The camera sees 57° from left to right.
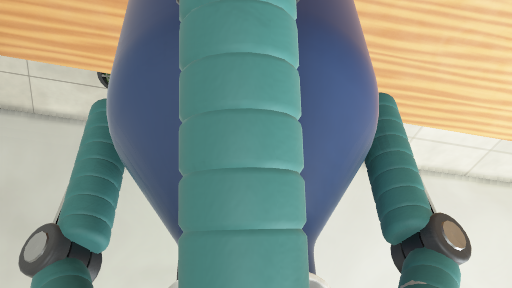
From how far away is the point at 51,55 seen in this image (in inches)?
22.67

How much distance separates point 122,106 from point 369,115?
6.1cm

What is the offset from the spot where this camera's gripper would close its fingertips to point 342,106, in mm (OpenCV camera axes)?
(24, 14, -22)

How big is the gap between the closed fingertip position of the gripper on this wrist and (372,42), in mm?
479

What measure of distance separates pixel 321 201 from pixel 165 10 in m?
0.06

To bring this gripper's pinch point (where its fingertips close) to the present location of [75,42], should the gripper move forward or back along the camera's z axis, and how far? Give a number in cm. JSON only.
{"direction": "forward", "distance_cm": 43.1}

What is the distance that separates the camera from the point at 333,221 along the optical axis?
1.71 m

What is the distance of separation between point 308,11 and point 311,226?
49 mm

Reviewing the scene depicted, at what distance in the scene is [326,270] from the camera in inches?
62.11

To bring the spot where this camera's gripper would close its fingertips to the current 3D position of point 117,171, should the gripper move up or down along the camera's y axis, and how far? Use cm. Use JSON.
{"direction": "down", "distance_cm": 3.1}

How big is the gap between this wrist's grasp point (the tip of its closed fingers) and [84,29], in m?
0.47

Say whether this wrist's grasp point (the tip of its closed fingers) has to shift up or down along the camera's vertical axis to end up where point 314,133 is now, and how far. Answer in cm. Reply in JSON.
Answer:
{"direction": "down", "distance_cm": 2.1}

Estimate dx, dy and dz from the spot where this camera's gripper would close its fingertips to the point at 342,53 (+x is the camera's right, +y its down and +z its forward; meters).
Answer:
(0.024, 0.002, -0.021)

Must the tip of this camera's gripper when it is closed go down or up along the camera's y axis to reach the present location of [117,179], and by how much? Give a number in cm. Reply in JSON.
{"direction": "down", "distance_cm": 3.3}

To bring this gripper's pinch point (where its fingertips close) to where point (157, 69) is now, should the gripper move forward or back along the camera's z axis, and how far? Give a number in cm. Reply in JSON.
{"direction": "back", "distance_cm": 2.5}

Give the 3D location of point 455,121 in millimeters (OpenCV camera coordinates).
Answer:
(293, -33, 693)

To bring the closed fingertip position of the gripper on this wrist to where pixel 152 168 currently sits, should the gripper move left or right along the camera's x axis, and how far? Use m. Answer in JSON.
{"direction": "left", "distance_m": 0.020}

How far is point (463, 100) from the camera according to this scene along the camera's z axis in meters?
0.66

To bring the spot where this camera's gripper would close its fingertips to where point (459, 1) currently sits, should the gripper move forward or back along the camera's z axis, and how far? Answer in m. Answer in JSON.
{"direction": "forward", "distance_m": 0.404}

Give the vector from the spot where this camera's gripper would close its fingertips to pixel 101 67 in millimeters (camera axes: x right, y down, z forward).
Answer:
(-190, -73, 462)
